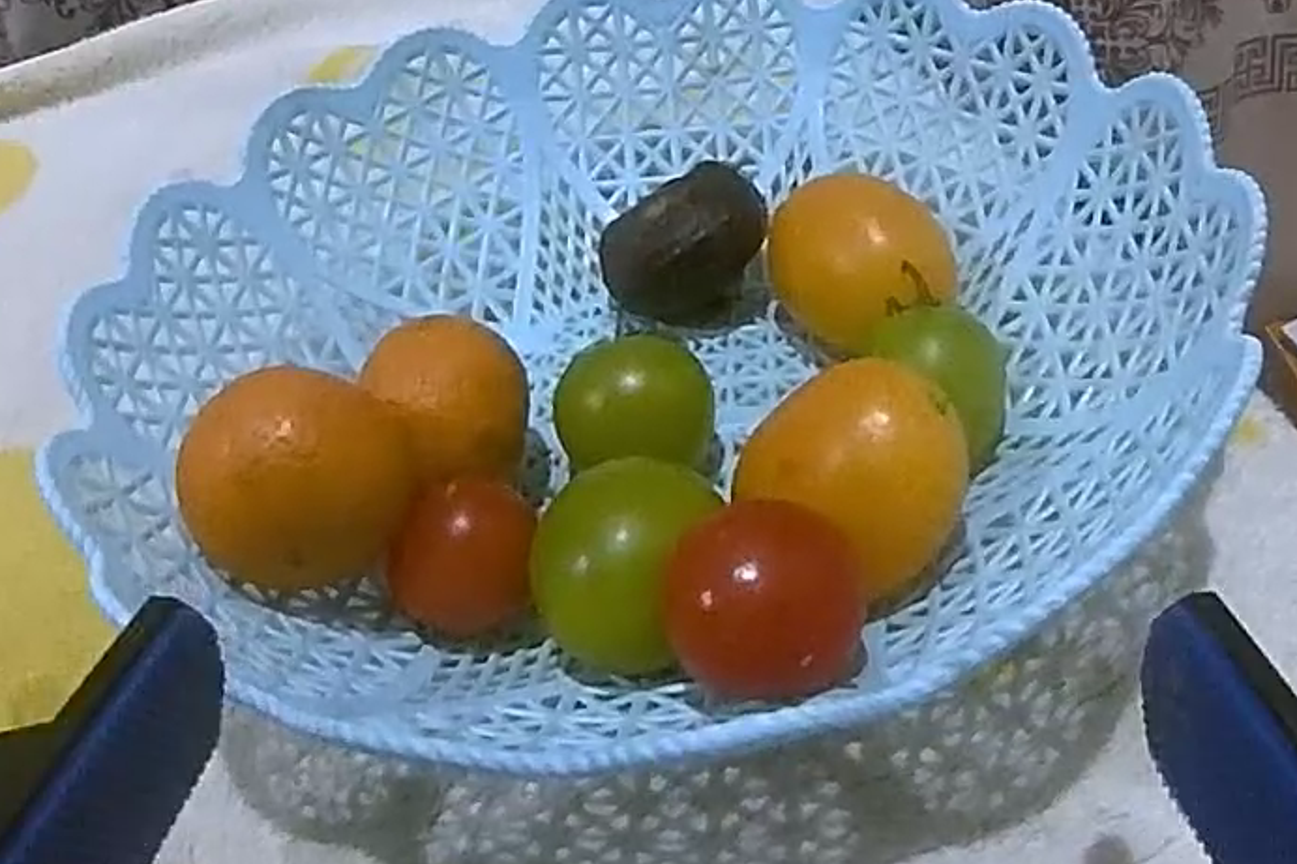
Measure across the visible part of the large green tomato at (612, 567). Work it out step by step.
Physical span ≈ 3.3 cm
Edges: (583, 662), (646, 460)
Span in pixels = sqrt((646 - 583)^2 + (662 - 460)^2) = 212 px
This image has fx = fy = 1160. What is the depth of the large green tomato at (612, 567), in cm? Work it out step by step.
Distance from the camera = focal length * physical span / span in pixels = 1160 * 3.3 / 212 = 18.1 cm
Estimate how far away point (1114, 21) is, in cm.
59.6
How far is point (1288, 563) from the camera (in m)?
0.180
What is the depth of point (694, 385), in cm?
20.8
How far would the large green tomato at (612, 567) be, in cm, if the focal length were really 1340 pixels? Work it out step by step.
Distance from the camera = focal length * physical span / span in pixels = 1340 * 3.3 / 212 = 20.9 cm
